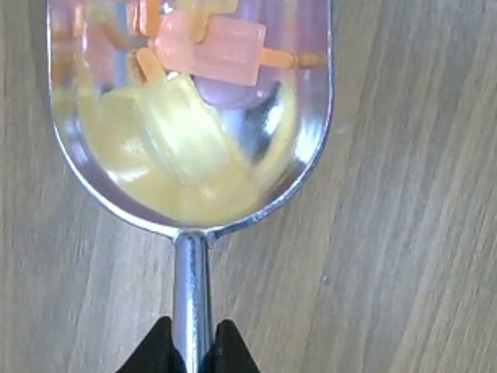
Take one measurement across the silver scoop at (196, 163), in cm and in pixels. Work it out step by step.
Real size ≈ 5.2 cm
Edge pixels: (69, 163), (313, 163)
Size in pixels = 313 − 69 = 244 px
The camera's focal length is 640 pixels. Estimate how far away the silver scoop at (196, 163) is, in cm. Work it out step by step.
Distance = focal length × real size / size in pixels = 640 × 5.2 / 244 = 13.6 cm
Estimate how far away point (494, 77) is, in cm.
22.4
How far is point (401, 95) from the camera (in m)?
0.227
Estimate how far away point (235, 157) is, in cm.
13.4
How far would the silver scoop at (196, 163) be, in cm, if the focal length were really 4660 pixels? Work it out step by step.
Distance = focal length × real size / size in pixels = 4660 × 5.2 / 244 = 99.3 cm
